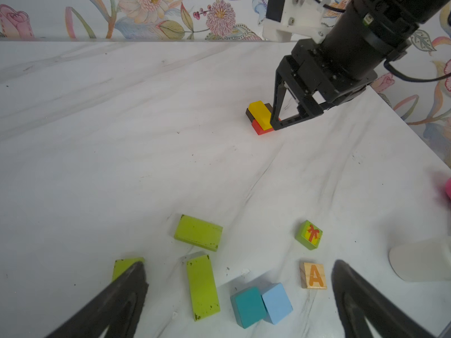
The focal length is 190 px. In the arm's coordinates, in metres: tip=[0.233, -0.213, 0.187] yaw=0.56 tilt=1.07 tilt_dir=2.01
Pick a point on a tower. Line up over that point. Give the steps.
Tower: at (260, 117)
Spot straight below the gripper: (208, 290)
Gap right in the picture ≈ 0.077 m
Gap up in the picture ≈ 0.272 m
Picture right, in the arm's axes = (cos(yaw), sin(yaw)) = (cos(0.56), sin(0.56)) = (0.847, 0.531)
Picture up, in the arm's axes = (-sin(yaw), cos(yaw)) = (-0.531, 0.847)
Move = gap right · picture right + gap up · picture up = 0.077 · (0.847, 0.531) + 0.272 · (-0.531, 0.847) = (-0.079, 0.271) m
New position = tip + move = (0.233, -0.213) + (-0.079, 0.271) = (0.154, 0.058) m
Distance to move = √((-0.079)² + 0.271²) = 0.282 m
Already lined up (within 0.02 m)? 0.282 ≥ 0.02, so no
